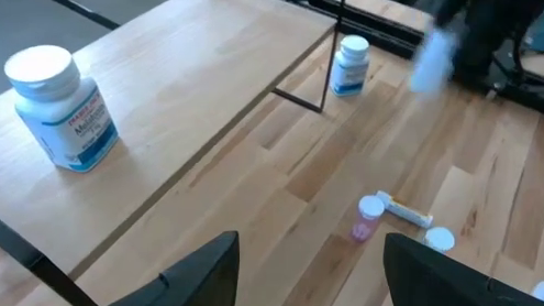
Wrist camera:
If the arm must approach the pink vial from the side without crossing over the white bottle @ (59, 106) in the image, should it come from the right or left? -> right
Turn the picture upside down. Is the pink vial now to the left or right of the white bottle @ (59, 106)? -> left
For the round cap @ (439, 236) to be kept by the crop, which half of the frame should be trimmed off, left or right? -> left
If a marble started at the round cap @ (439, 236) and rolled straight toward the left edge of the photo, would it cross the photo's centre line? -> yes
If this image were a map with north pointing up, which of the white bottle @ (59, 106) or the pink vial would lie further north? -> the white bottle
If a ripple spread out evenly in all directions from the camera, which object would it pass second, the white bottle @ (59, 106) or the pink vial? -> the pink vial
